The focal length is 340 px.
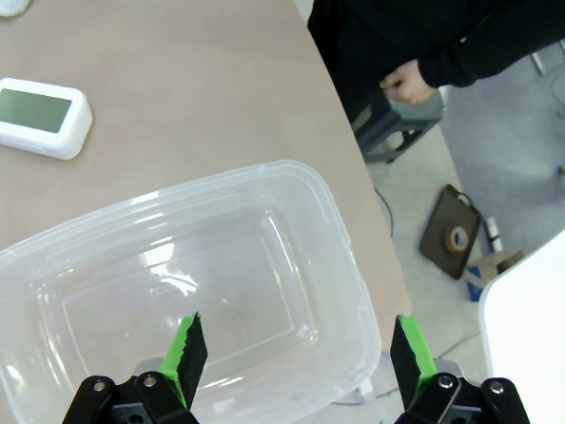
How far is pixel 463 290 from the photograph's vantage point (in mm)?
1474

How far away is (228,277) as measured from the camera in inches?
14.03

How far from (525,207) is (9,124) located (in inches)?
90.53

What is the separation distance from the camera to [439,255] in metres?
1.446

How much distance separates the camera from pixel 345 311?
1.025ft

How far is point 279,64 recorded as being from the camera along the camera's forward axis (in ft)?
1.382

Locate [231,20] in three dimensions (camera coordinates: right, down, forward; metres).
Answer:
(-0.069, -0.262, 0.418)

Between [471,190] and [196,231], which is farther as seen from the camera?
[471,190]

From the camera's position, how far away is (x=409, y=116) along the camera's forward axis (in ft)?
3.390

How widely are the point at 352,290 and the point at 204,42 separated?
13.73 inches

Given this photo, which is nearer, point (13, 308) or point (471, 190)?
point (13, 308)

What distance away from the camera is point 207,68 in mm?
396

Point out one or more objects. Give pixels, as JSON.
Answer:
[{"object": "clear plastic tub", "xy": [332, 209]}]

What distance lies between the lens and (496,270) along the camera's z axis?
1289 millimetres

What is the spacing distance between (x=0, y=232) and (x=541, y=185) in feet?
8.407

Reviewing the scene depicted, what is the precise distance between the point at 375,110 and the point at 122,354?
1.004 meters

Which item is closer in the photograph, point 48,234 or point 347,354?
point 48,234

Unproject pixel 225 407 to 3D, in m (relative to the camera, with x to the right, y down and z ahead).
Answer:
(-0.060, 0.207, 0.322)
